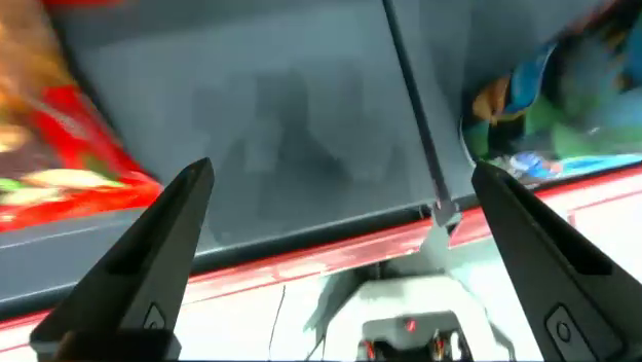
Which is farther from the spot the photo was taken from, the surface at (50, 258) or the surface at (480, 47)? Reply in plain English. Looking at the surface at (50, 258) and the surface at (480, 47), the one further back is the surface at (480, 47).
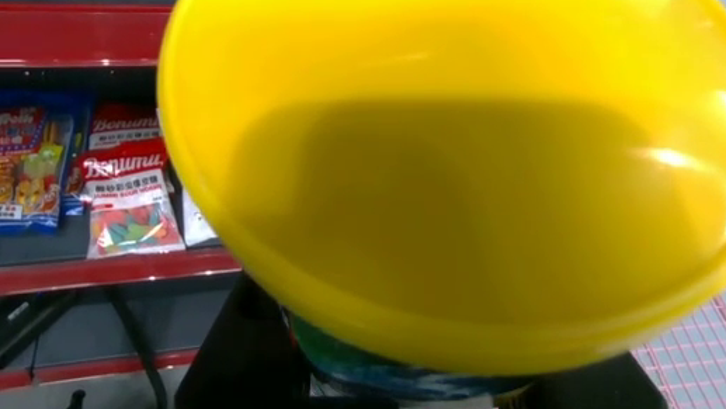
Which is farther from the spot the photo was taken from, the surface at (63, 190) or the surface at (41, 378)? Reply in plain English. Looking at the surface at (63, 190) and the surface at (41, 378), the one further back is the surface at (41, 378).
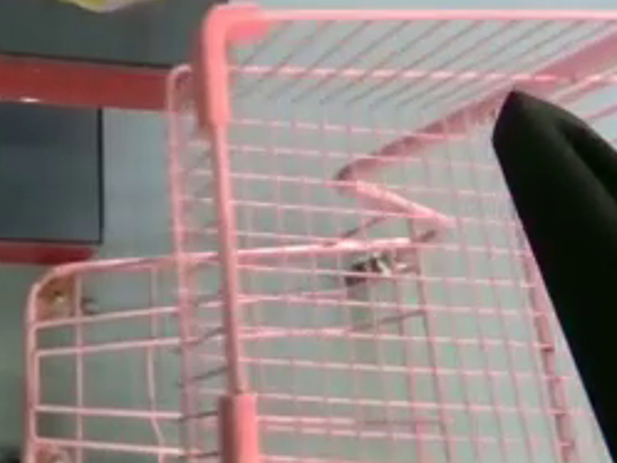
Which is farther from the spot the photo was taken from, the surface at (127, 144) or the surface at (38, 437)? Reply in plain English. Looking at the surface at (127, 144) and the surface at (38, 437), the one further back is the surface at (127, 144).
